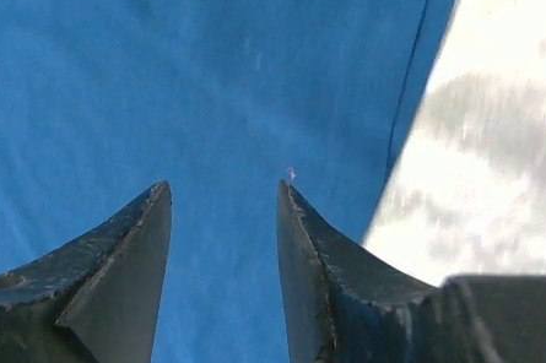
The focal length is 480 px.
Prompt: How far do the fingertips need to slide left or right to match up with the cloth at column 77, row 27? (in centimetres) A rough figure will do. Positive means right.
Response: -8

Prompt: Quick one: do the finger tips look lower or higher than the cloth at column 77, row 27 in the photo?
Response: lower

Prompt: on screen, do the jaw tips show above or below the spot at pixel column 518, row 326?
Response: above

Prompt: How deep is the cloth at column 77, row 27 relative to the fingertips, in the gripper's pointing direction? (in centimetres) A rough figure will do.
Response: 11

